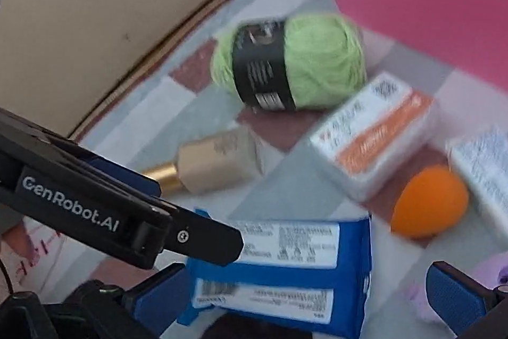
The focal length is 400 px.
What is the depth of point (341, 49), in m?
0.275
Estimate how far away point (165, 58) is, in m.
0.437
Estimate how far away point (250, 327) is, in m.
0.251
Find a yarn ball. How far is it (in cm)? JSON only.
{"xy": [323, 50], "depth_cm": 27.4}
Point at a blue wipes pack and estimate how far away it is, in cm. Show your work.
Location: (299, 273)
Edges: (271, 322), (281, 220)
Size in pixels = √((281 - 271)² + (322 - 220)²) = 102 px
True size ≈ 6.6 cm
Depth = focal length × true size / size in pixels = 400 × 6.6 / 102 = 25.9 cm
